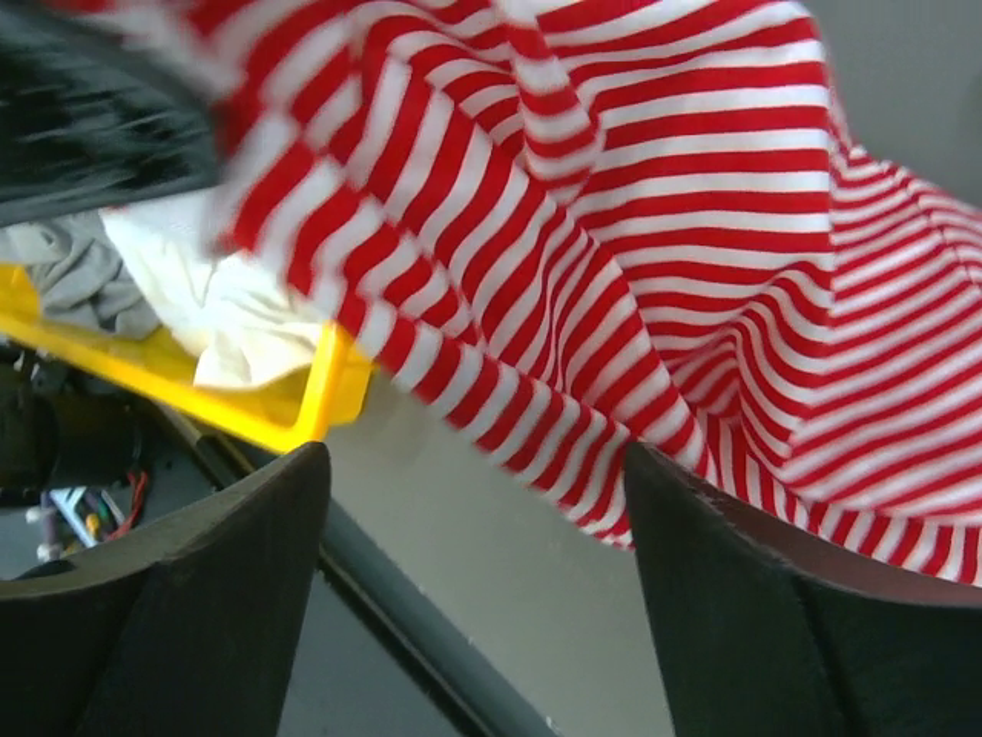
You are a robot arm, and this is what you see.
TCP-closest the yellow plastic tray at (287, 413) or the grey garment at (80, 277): the yellow plastic tray
